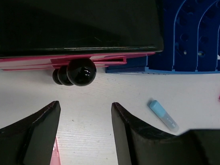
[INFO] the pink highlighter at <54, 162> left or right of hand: left
